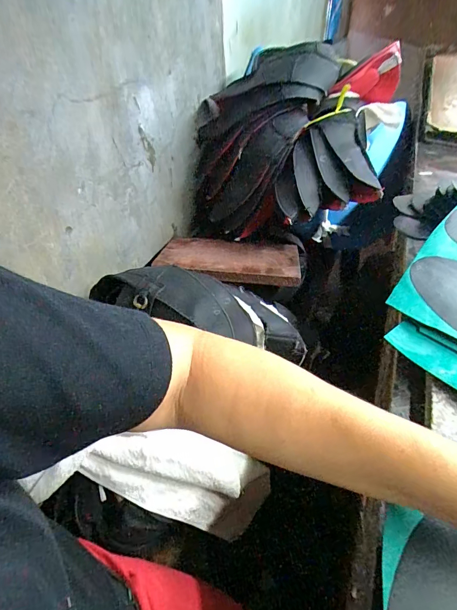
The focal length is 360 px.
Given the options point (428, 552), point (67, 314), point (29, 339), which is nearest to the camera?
point (29, 339)

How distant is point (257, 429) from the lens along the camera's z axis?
0.256m

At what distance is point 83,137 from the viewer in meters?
0.552

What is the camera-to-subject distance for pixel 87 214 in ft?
1.897

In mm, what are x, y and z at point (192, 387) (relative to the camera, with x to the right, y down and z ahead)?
(-27, 62, 270)

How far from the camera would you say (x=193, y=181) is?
32.53 inches

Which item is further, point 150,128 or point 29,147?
point 150,128

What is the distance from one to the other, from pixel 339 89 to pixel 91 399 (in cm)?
76.6

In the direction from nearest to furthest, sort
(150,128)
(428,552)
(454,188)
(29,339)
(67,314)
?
(29,339) → (67,314) → (428,552) → (454,188) → (150,128)

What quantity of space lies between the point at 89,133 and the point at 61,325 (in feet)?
1.564

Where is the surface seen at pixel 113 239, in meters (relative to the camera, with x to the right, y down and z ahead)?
(-0.205, -0.117, 0.651)

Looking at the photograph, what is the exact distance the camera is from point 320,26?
1.528 meters

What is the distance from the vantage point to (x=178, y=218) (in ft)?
2.760

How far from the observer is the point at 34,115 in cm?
46.0

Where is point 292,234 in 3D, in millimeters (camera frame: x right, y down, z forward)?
(141, -157, 803)

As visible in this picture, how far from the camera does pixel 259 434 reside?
257 millimetres

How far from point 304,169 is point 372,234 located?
0.314 meters

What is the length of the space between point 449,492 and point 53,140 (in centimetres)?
57.7

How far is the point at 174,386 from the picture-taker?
0.256m

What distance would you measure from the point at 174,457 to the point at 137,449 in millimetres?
44

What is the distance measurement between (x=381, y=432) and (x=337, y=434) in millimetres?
28

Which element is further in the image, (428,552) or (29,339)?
(428,552)

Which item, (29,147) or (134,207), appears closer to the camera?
(29,147)
